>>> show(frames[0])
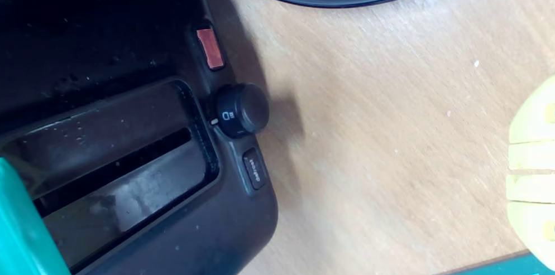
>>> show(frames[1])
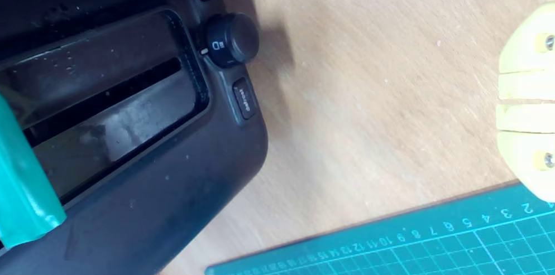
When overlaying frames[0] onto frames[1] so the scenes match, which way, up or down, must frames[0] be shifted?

Up.

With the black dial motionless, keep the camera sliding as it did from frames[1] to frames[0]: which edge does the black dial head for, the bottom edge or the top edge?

The bottom edge.

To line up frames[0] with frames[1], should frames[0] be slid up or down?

Up.

